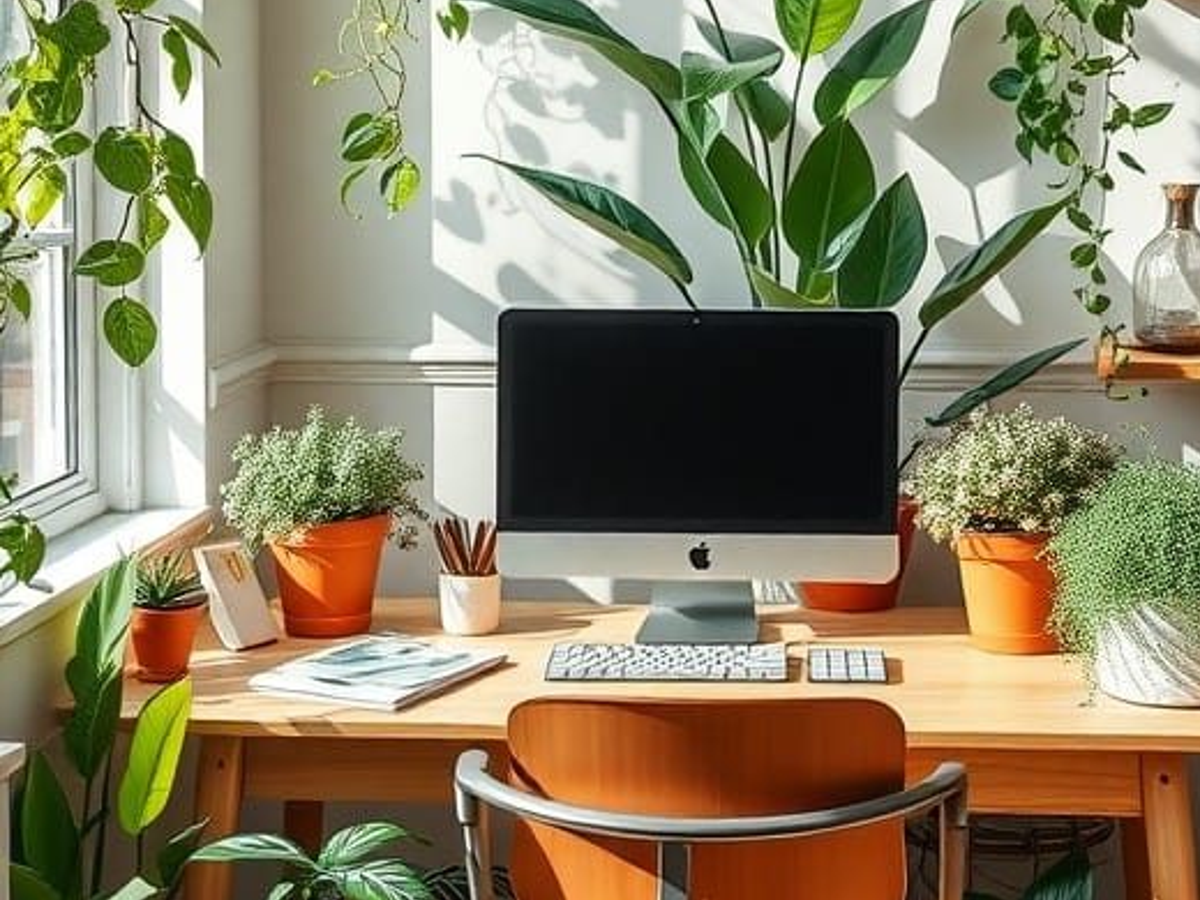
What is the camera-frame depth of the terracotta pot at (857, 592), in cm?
349.0
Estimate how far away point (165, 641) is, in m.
3.066
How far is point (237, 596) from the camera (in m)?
3.236
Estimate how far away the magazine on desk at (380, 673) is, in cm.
310.0
